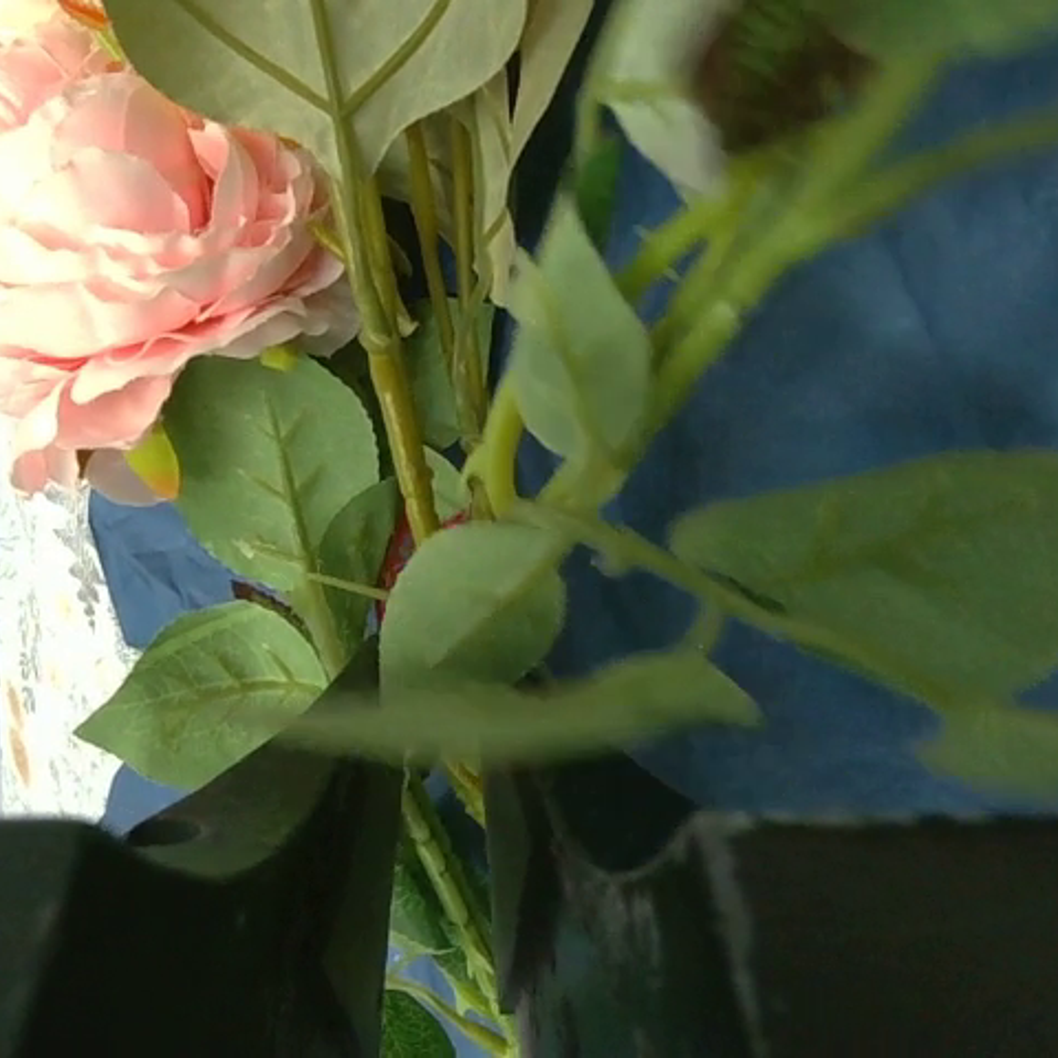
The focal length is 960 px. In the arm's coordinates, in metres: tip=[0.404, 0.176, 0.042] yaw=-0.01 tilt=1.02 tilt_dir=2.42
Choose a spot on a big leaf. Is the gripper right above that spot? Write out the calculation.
Big leaf: at (228, 673)
Spot straight below the gripper: (578, 612)
Error right in the picture ≈ -0.036 m
Error up in the picture ≈ -0.009 m
Picture right, in the arm's axes = (cos(yaw), sin(yaw)) = (cos(-0.01), sin(-0.01)) = (1.000, -0.010)
Picture up, in the arm's axes = (-sin(yaw), cos(yaw)) = (0.010, 1.000)
Move = error right × picture right + error up × picture up = -0.036 × (1.000, -0.010) + (-0.009) × (0.010, 1.000) = (-0.036, -0.009) m
Target = tip + move = (0.404, 0.176) + (-0.036, -0.009) = (0.368, 0.167) m
Length of the move = √((-0.036)² + (-0.009)²) = 0.037 m
Lined up (within 0.02 m)? 0.037 ≥ 0.02, so no
